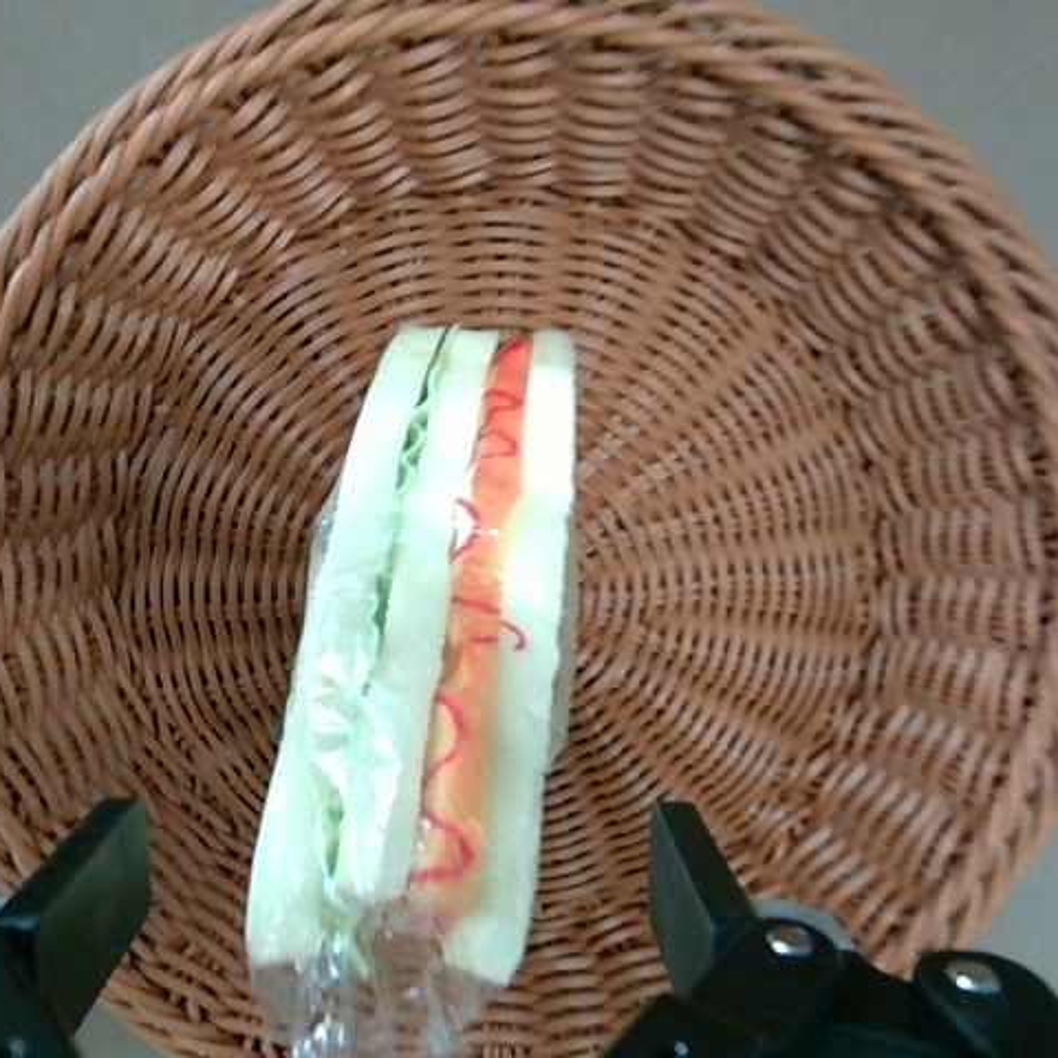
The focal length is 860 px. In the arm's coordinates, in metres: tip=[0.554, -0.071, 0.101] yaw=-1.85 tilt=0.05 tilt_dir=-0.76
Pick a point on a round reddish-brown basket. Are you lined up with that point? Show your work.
Round reddish-brown basket: at (847, 508)
Where the gripper would land: (405, 814)
Error right in the image: about 0.124 m
Error up in the image: about 0.050 m
Image right, in the arm's axes = (cos(yaw), sin(yaw)) = (cos(-1.85), sin(-1.85)) = (-0.276, -0.961)
Image up, in the arm's axes = (-sin(yaw), cos(yaw)) = (0.961, -0.276)
Move = error right * image right + error up * image up = 0.124 * (-0.276, -0.961) + 0.050 * (0.961, -0.276) = (0.014, -0.133) m
New position = tip + move = (0.554, -0.071) + (0.014, -0.133) = (0.568, -0.204) m
Length of the move = sqrt(0.014^2 + (-0.133)^2) = 0.134 m
Lined up (within 0.02 m)? 0.134 >= 0.02, so no
